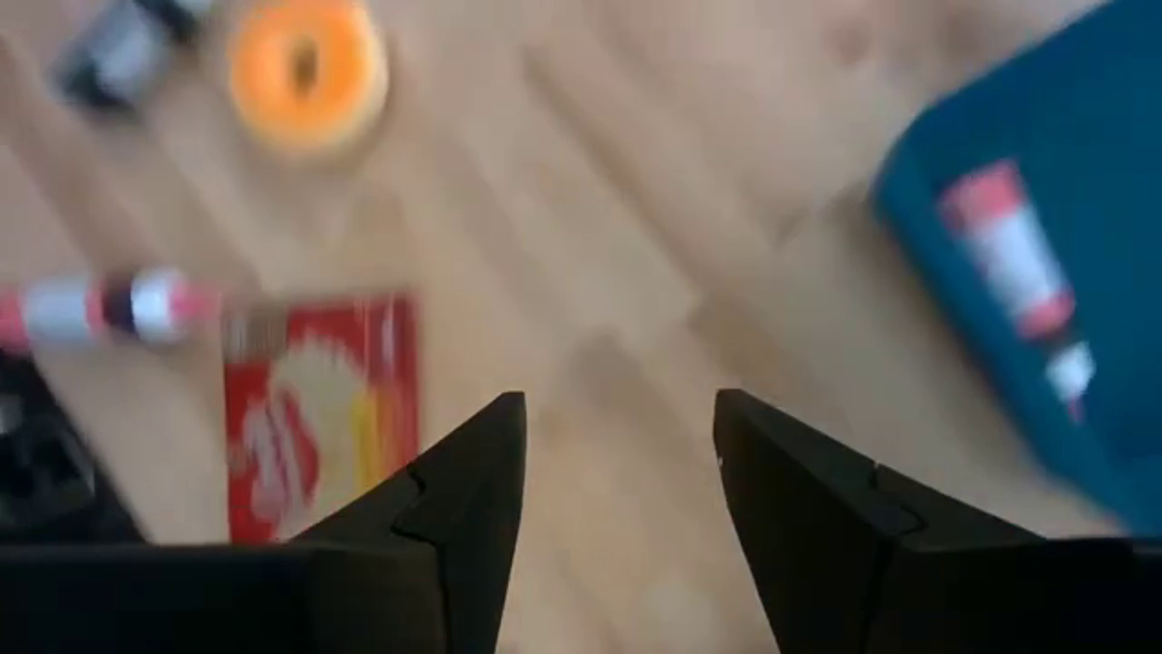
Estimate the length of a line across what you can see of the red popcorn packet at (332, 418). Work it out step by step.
Actual span ≈ 9.8 cm
Edges: (227, 422), (416, 415)
Apparent span = √((416 - 227)² + (422 - 415)²) = 189 px
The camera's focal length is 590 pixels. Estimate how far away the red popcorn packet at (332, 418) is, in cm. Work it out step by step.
Depth = focal length × actual span / apparent span = 590 × 9.8 / 189 = 30.6 cm
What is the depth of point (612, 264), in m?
0.286
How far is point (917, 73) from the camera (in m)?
0.266
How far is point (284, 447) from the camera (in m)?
0.292
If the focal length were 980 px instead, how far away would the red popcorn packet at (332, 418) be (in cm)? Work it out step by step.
Depth = focal length × actual span / apparent span = 980 × 9.8 / 189 = 50.8 cm
